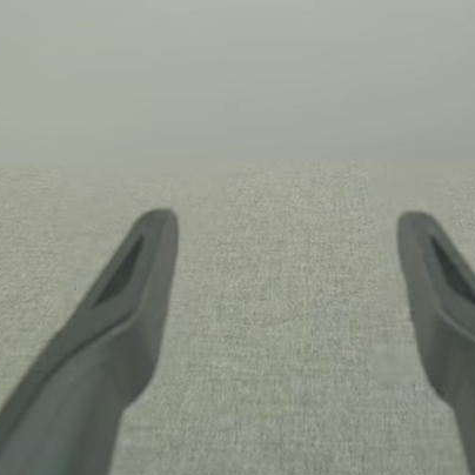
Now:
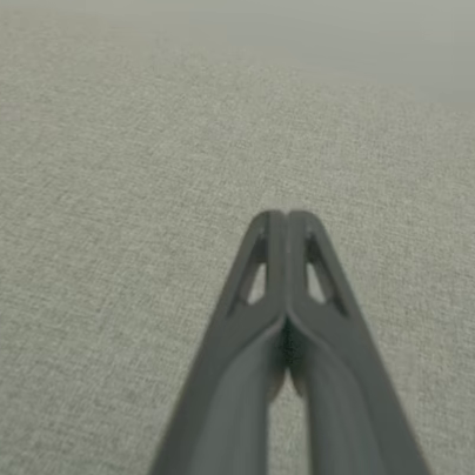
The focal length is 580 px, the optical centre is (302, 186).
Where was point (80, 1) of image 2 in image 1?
[14, 137]
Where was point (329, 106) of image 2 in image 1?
[272, 219]
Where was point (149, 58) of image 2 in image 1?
[55, 211]
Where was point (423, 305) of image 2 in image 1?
out of view
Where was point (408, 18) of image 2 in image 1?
[358, 72]
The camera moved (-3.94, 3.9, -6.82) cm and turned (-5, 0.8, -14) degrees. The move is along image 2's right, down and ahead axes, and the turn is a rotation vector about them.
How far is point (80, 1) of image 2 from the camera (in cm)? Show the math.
Match in image 1: (14, 137)
Lens distortion: small
With the camera's turn undone = (14, 137) rotated by (5, -0.8, 14) degrees = (26, 14)
Parallax in x = 26 - 80 = -54 px
Pixels from centre = 26 - 302 = -276 px
Depth = (focal length * move right - pixels from centre * move ahead) / parallax = (580 * (-3.94) - (-276) * (-6.82)) / (-54) = (-2285.2 - 1882.32) / (-54) = -4167.52 / (-54) = 77.2 cm
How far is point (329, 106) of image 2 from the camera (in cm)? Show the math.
Match in image 1: (272, 219)
Lens distortion: small
With the camera's turn undone = (272, 219) rotated by (5, -0.8, 14) degrees = (263, 160)
Parallax in x = 263 - 329 = -66 px
Pixels from centre = 263 - 302 = -39 px
Depth = (focal length * move right - pixels from centre * move ahead) / parallax = (580 * (-3.94) - (-39) * (-6.82)) / (-66) = (-2285.2 - 265.98) / (-66) = -2551.18 / (-66) = 38.7 cm
